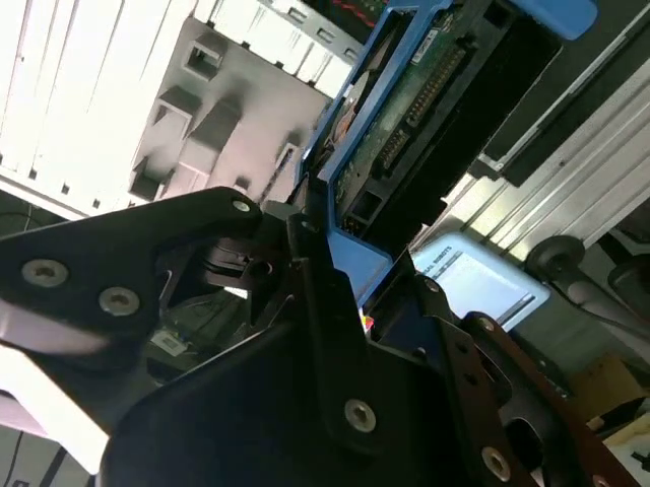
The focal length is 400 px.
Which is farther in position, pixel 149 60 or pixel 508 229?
pixel 508 229

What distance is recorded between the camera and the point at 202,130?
35.7 cm

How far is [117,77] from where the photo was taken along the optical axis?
44.2 centimetres

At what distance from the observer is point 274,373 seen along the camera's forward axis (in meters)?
0.074

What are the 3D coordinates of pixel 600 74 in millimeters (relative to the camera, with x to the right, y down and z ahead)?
(197, -118, 282)

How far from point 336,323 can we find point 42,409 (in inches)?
2.13

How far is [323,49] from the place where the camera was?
0.428 m

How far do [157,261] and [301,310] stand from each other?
0.106 feet

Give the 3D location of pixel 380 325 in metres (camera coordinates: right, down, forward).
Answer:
(0.019, 0.028, 0.132)

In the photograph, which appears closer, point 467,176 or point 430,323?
point 430,323

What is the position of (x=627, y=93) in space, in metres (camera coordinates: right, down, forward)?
(0.354, -0.171, 0.464)

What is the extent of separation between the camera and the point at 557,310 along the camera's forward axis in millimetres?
1787

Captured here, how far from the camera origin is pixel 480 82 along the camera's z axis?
0.108 m

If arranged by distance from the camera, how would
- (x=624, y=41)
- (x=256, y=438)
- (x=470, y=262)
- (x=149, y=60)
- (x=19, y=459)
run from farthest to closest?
(x=19, y=459)
(x=470, y=262)
(x=149, y=60)
(x=624, y=41)
(x=256, y=438)

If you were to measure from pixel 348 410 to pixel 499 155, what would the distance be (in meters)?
0.303

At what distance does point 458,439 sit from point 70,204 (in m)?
0.586

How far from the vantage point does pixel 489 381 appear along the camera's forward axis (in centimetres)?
9.0

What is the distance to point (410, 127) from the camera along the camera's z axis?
0.120 m

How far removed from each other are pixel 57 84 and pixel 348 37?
364 mm

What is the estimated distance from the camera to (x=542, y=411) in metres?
0.100

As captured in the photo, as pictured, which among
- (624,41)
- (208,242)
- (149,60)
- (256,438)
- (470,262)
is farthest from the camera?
(470,262)

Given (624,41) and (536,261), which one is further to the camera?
(536,261)

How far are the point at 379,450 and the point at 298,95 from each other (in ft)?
1.421
